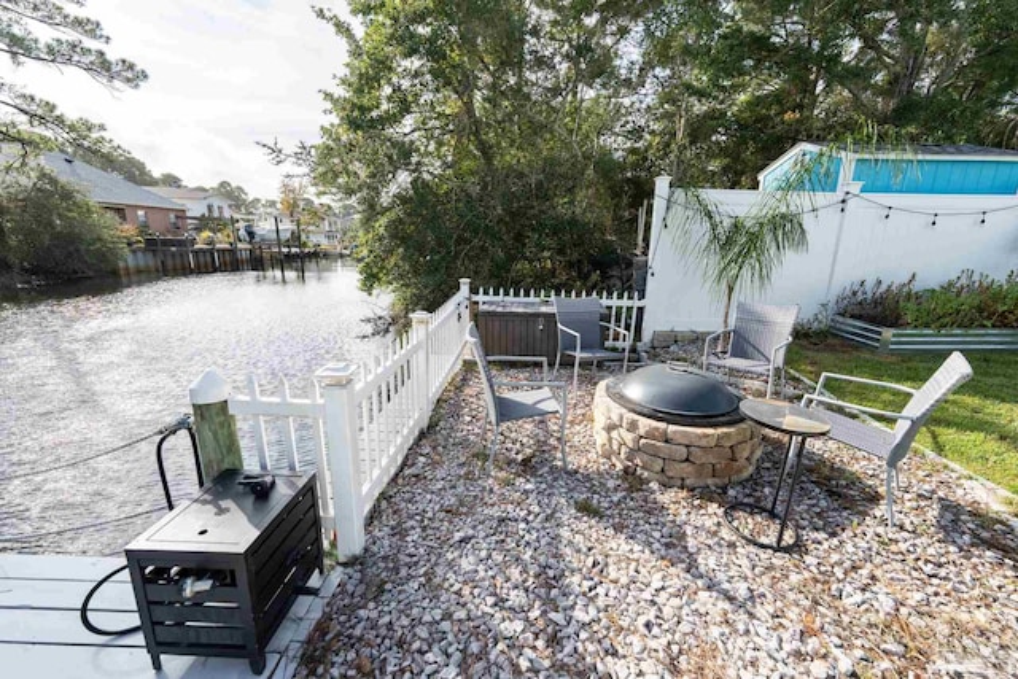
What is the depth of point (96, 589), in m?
1.82
